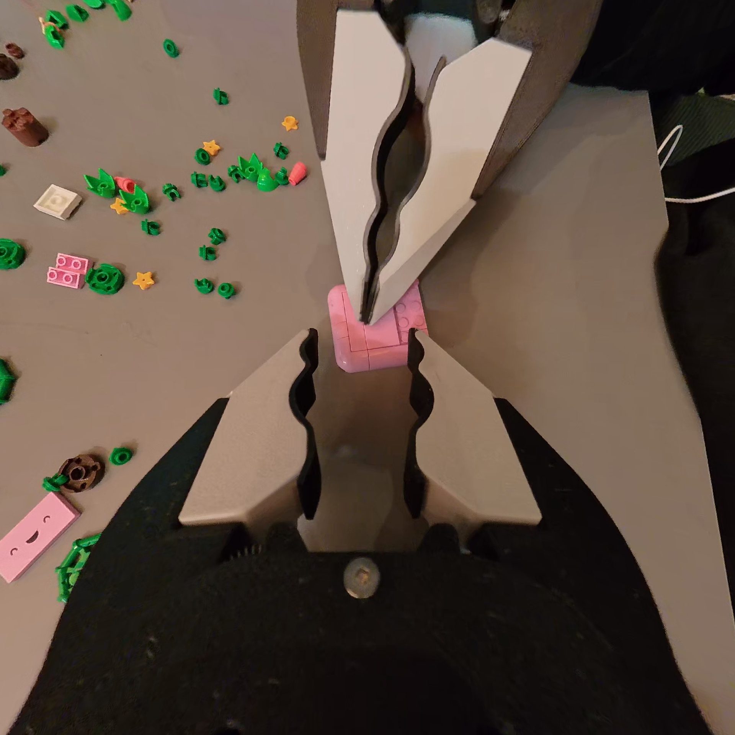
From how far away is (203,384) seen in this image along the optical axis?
15.1cm

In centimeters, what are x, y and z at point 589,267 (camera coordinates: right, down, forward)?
(12.8, -5.8, 17.8)

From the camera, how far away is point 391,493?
0.467 ft

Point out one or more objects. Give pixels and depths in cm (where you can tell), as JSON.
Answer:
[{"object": "brown cylinder", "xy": [26, 127], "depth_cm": 17.2}, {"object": "white cable", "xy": [680, 131]}, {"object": "pink face tile", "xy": [33, 537], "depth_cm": 12.9}, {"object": "white tile", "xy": [57, 201], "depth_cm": 16.9}, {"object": "pink lego block", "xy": [374, 350], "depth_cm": 15.0}]

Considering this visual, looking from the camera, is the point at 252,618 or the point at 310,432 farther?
the point at 310,432

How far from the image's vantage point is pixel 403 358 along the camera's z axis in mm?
153

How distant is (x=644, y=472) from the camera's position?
15.0cm

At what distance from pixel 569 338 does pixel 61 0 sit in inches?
15.71

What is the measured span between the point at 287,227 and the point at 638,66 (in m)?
0.251

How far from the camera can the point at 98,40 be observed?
20.4 cm

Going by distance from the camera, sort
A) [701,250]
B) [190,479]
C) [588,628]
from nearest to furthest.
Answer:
1. [588,628]
2. [190,479]
3. [701,250]

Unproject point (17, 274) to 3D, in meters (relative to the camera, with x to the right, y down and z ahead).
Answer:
(-0.182, -0.048, 0.161)

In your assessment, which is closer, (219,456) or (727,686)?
(219,456)

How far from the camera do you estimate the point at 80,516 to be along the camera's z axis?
134 mm

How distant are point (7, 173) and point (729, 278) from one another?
39.3cm

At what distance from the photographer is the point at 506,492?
0.068 meters

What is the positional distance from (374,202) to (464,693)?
0.424 ft

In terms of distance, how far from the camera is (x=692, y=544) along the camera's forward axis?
14.2 centimetres
